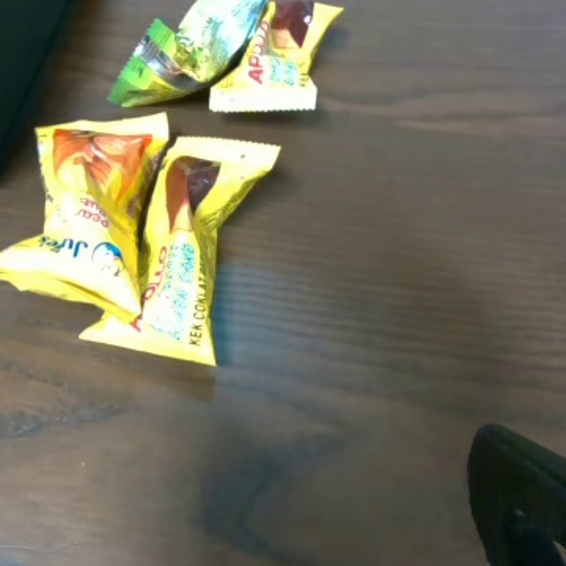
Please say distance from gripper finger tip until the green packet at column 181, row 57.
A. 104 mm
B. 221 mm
B
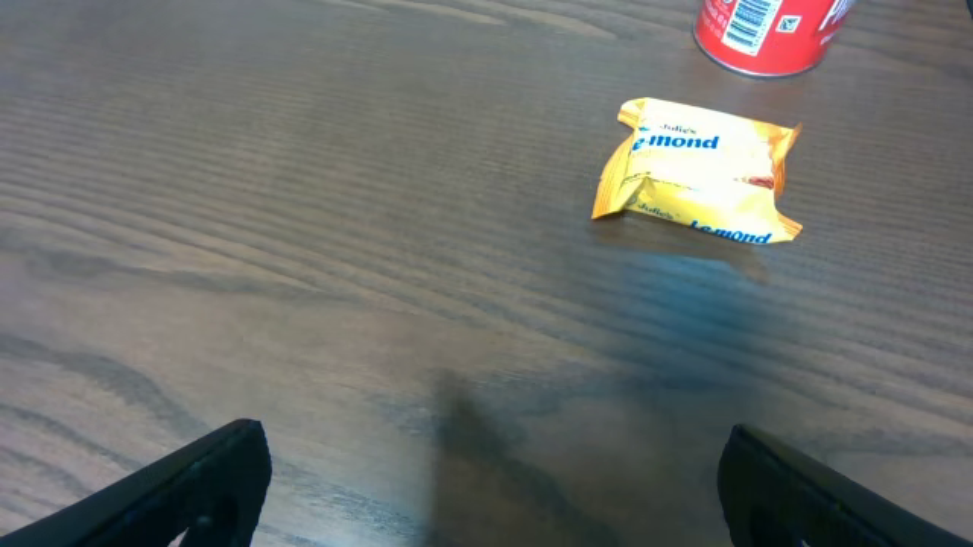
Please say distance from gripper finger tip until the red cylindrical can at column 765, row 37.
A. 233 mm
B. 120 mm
A
